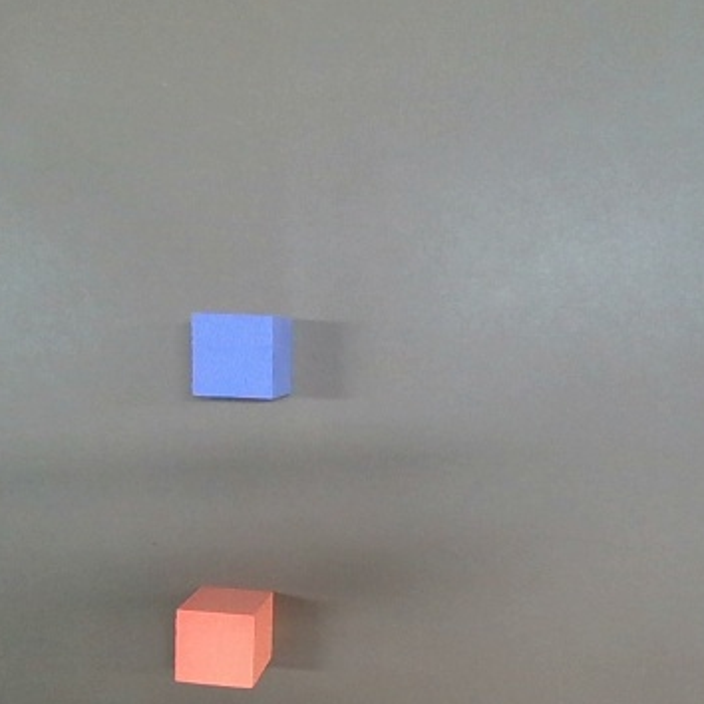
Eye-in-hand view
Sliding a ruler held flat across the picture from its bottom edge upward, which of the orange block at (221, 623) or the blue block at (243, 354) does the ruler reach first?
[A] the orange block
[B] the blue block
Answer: A
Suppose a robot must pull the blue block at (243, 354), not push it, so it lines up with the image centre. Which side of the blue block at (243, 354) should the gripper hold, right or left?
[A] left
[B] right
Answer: B
